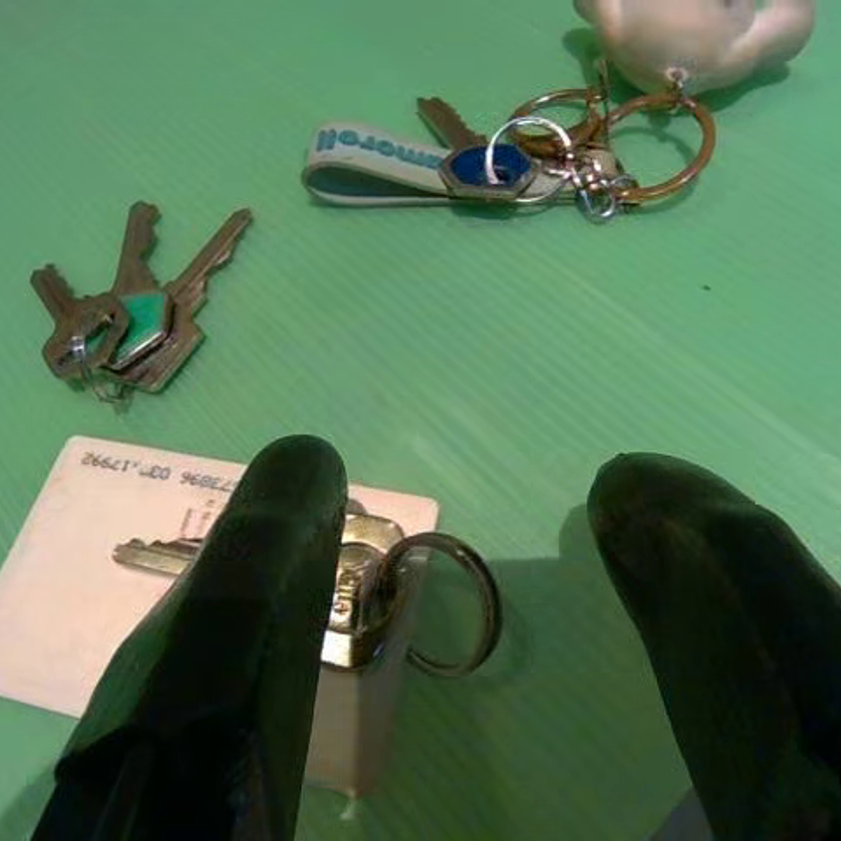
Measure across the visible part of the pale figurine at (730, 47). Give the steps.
Actual size ≈ 4.6 cm
Endpoints: (601, 47), (803, 47)
Size in pixels = 803 − 601 = 202 px
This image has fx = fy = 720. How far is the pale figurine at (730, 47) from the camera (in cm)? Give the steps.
Distance = focal length × actual size ÷ size in pixels = 720 × 4.6 ÷ 202 = 16.4 cm
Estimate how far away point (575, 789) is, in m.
0.11
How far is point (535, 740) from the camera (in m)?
0.11
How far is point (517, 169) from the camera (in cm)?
16.1
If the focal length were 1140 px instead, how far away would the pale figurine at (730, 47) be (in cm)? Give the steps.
Distance = focal length × actual size ÷ size in pixels = 1140 × 4.6 ÷ 202 = 26.0 cm
